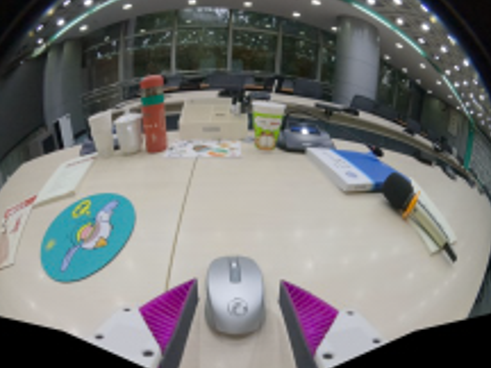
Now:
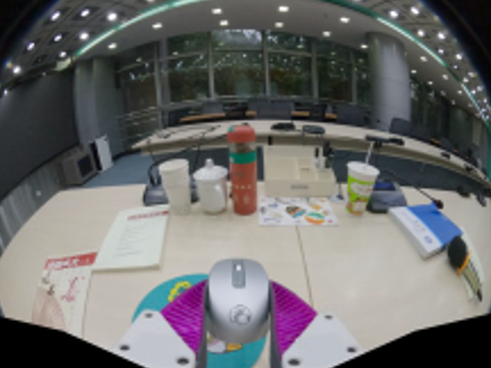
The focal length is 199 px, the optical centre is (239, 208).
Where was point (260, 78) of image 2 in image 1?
[225, 55]
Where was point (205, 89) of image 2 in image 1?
[168, 65]
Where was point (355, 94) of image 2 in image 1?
[320, 72]
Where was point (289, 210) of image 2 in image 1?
[196, 147]
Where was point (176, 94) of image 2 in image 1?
[138, 70]
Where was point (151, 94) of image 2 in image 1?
[114, 71]
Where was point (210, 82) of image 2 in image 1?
[172, 58]
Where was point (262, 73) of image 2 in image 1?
[226, 50]
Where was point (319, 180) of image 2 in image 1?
[230, 122]
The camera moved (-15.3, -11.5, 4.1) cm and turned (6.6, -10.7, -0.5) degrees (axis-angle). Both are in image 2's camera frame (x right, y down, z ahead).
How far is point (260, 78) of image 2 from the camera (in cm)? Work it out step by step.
In image 1: (225, 55)
Lens distortion: too large to triangulate
Estimated depth ≈ 413.9 cm
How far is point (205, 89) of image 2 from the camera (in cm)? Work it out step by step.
In image 1: (168, 65)
Lens distortion: too large to triangulate
Estimated depth ≈ 425.6 cm
